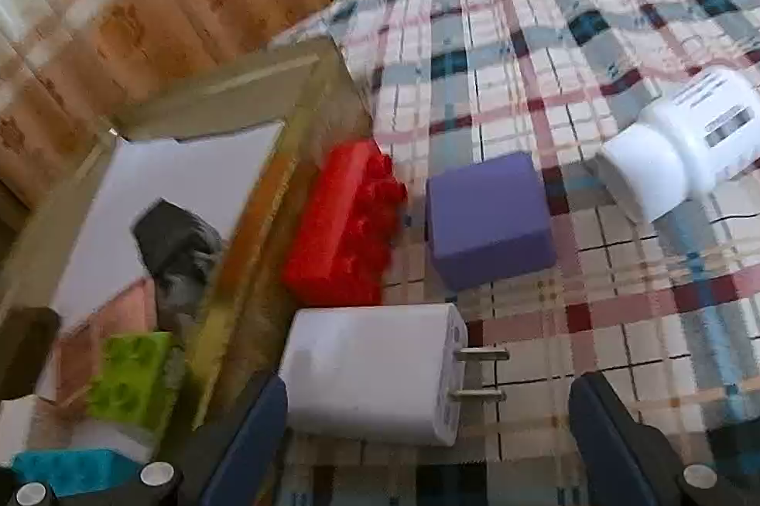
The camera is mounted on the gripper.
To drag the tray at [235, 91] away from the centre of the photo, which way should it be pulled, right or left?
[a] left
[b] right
a
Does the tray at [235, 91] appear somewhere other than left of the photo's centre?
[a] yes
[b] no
b
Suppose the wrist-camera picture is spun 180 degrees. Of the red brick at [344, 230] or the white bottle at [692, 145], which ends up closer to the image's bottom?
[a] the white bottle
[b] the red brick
a
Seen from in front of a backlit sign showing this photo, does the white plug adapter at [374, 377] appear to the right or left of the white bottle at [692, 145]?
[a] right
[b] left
b
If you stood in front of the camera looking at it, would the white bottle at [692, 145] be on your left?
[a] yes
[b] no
a
